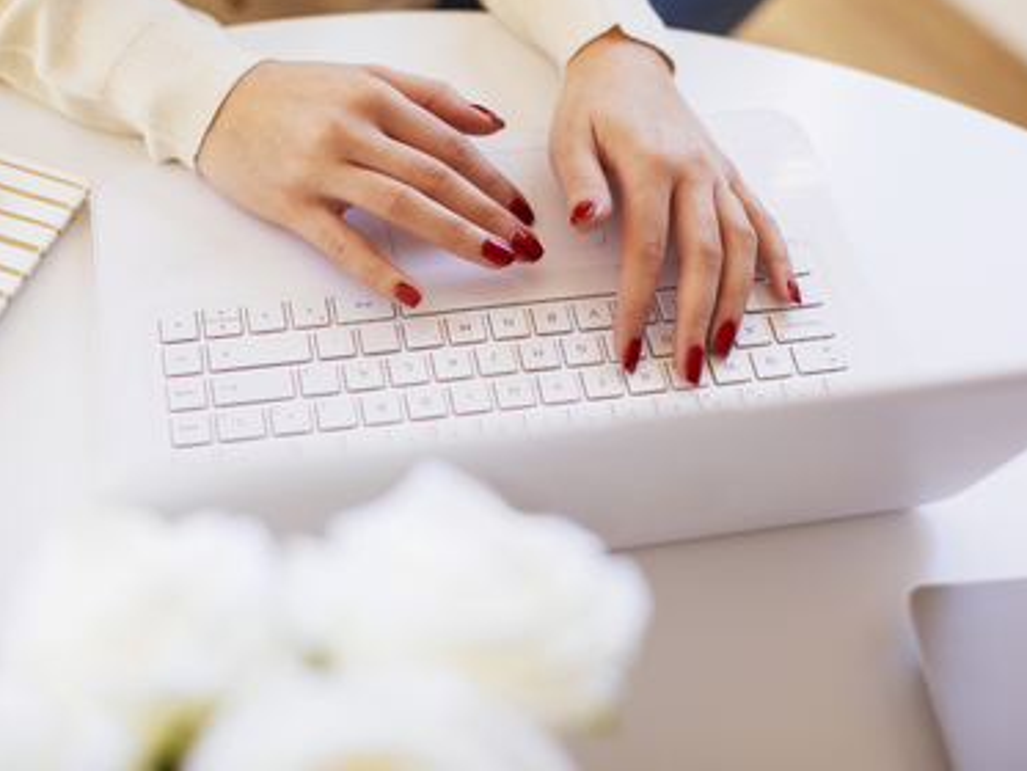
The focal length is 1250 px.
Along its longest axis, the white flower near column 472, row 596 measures 8.0 centimetres.
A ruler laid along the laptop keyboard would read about 28.5 centimetres.
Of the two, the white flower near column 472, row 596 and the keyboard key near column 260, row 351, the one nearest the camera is the white flower.
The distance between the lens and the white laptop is 53.3 centimetres.
